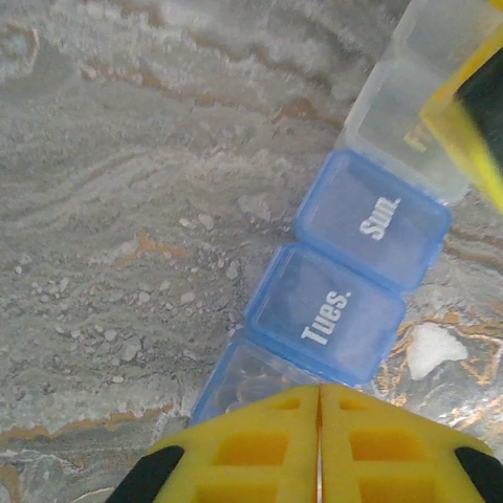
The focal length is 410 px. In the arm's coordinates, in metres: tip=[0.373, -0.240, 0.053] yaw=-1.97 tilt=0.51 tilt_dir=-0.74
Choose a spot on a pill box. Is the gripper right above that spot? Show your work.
Pill box: pixel (248, 374)
Spot straight below the gripper: (306, 384)
Error right in the picture ≈ -0.015 m
Error up in the picture ≈ 0.000 m
Picture right, in the arm's axes = (cos(yaw), sin(yaw)) = (cos(-1.97), sin(-1.97)) = (-0.389, -0.921)
Picture up, in the arm's axes = (-sin(yaw), cos(yaw)) = (0.921, -0.389)
Move = error right * picture right + error up * picture up = -0.015 * (-0.389, -0.921) + 0.000 * (0.921, -0.389) = (0.006, 0.014) m
New position = tip + move = (0.373, -0.240) + (0.006, 0.014) = (0.379, -0.226) m
Length of the move = sqrt(0.006^2 + 0.014^2) = 0.015 m
Lined up (within 0.02 m)? 0.015 < 0.02, so yes
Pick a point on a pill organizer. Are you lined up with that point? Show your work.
Pill organizer: pixel (381, 227)
Spot straight below the gripper: (306, 384)
Error right in the picture ≈ 0.020 m
Error up in the picture ≈ 0.042 m
Picture right, in the arm's axes = (cos(yaw), sin(yaw)) = (cos(-1.97), sin(-1.97)) = (-0.389, -0.921)
Picture up, in the arm's axes = (-sin(yaw), cos(yaw)) = (0.921, -0.389)
Move = error right * picture right + error up * picture up = 0.020 * (-0.389, -0.921) + 0.042 * (0.921, -0.389) = (0.031, -0.035) m
New position = tip + move = (0.373, -0.240) + (0.031, -0.035) = (0.404, -0.275) m
Length of the move = sqrt(0.031^2 + (-0.035)^2) = 0.047 m
Lined up (within 0.02 m)? 0.047 >= 0.02, so no
